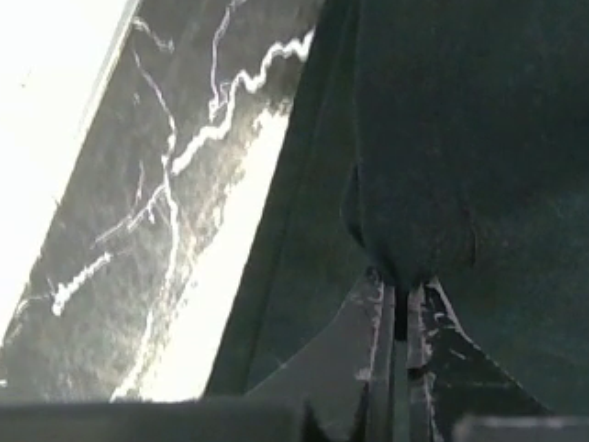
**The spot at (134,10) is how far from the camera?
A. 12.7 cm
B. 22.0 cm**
B

